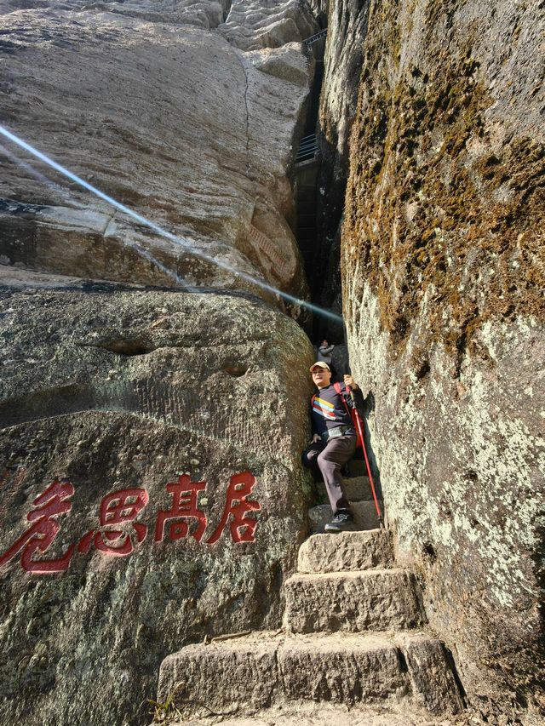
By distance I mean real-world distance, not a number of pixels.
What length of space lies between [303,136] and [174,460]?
13.6 metres

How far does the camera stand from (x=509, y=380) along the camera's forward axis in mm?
2494

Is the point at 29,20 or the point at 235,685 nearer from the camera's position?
the point at 235,685

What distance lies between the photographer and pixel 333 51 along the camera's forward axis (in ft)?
39.1

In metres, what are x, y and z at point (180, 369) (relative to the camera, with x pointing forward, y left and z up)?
(5.00, 1.13, -0.08)

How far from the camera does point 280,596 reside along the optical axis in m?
3.58

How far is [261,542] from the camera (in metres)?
3.88

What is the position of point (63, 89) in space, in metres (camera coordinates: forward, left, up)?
(9.94, 5.13, 6.71)

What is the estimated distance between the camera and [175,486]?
4113 mm

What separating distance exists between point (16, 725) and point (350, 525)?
3.02m

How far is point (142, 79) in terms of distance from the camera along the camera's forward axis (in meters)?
11.5

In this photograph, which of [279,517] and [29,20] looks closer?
[279,517]

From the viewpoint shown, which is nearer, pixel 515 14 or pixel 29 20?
pixel 515 14

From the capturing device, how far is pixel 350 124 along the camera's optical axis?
10.2 m

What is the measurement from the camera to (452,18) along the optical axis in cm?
351

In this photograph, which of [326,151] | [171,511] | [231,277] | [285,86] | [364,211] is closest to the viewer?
[171,511]

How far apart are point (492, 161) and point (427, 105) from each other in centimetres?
126

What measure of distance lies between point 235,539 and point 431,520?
1.79 metres

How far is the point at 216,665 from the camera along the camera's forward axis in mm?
3082

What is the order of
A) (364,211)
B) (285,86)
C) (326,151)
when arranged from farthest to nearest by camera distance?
1. (285,86)
2. (326,151)
3. (364,211)

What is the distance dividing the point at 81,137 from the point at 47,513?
27.7 feet

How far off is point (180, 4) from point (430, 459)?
72.9 ft

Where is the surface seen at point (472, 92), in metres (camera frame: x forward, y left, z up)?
(3.13, -1.54, 2.09)
